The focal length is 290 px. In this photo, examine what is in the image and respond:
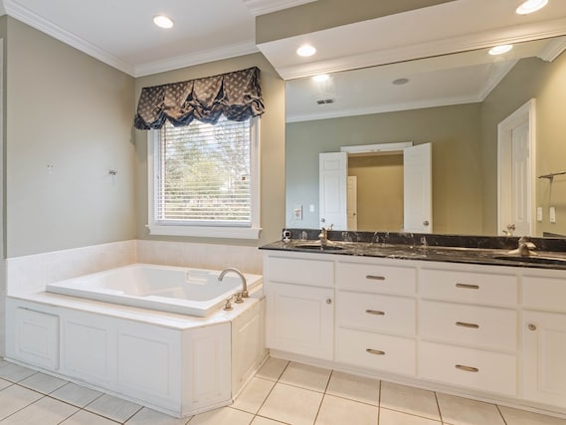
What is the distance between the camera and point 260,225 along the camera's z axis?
8.86 feet

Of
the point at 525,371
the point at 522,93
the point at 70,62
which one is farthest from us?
the point at 70,62

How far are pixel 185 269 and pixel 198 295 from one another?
0.33m

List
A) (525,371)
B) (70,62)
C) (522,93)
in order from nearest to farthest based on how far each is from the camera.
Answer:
(525,371)
(522,93)
(70,62)

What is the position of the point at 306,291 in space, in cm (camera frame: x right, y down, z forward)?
(17, 55, 203)

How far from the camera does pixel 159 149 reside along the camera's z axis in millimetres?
3090

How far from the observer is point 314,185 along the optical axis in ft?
8.51

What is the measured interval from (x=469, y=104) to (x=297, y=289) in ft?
6.22

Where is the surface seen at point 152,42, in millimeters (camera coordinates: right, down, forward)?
(-1179, -1536, 2579)

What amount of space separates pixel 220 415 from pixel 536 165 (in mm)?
2621

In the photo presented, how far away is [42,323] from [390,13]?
3.07 meters

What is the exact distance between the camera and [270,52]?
7.15ft

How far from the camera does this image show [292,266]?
6.80 feet

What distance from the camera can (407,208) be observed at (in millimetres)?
2347

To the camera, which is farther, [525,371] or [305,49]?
[305,49]

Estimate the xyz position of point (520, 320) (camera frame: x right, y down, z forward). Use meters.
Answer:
(1.31, 0.60, 1.60)

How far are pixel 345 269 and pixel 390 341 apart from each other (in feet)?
1.72

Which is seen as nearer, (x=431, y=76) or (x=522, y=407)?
(x=522, y=407)

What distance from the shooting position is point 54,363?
6.35 feet

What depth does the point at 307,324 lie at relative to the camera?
203cm

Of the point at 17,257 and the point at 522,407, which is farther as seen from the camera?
the point at 17,257

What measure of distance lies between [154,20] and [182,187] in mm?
1479

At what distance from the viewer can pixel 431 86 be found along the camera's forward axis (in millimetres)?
2252
